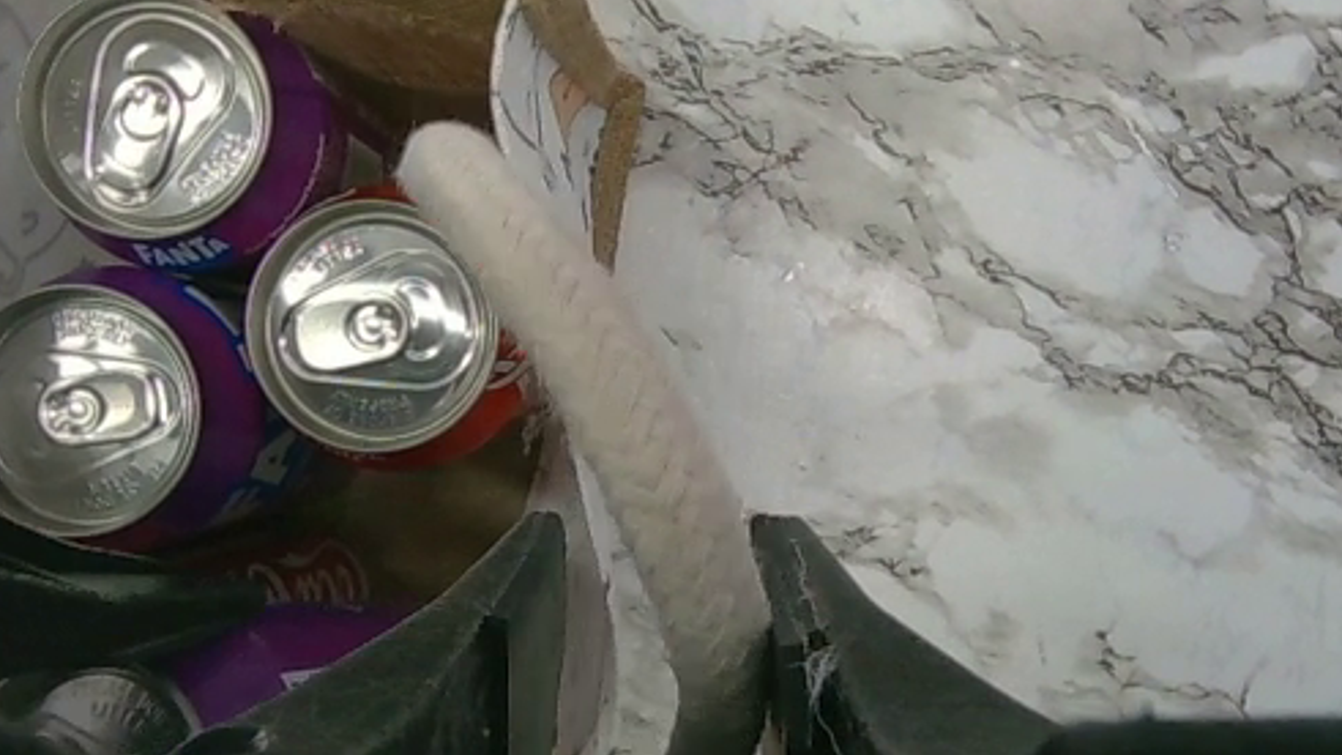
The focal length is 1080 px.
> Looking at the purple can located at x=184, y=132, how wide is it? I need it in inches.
2.4 in
